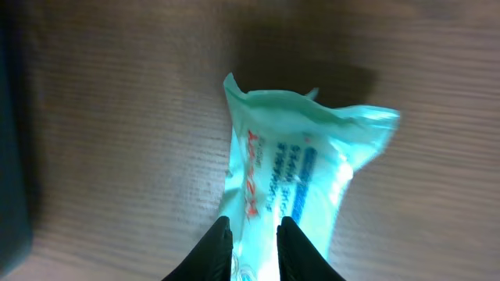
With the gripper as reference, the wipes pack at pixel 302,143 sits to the right.
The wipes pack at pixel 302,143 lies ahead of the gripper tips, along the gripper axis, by 0.025 m.
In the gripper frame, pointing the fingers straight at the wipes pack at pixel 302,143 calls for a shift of 0.022 m right and 0.024 m up.
